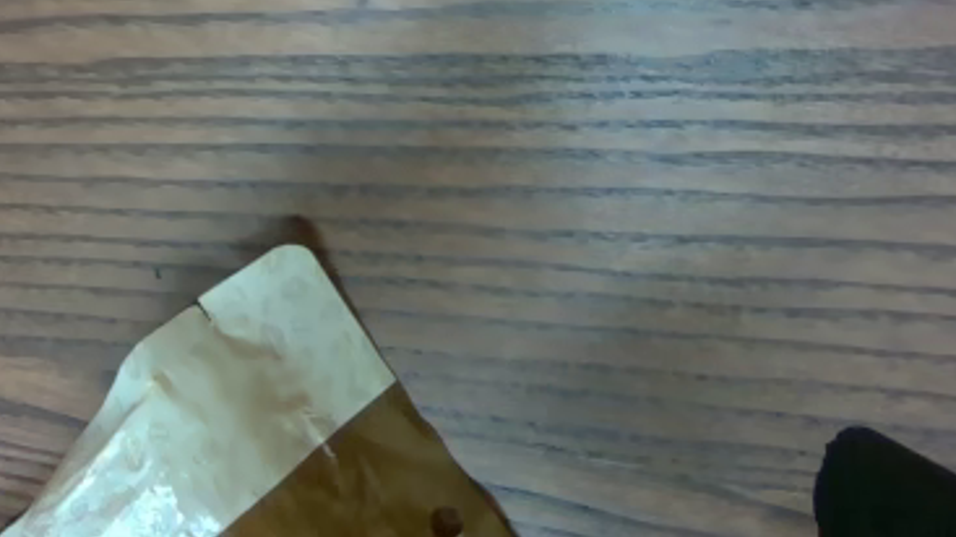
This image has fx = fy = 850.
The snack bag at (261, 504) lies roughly 104 millimetres from the fingertips.
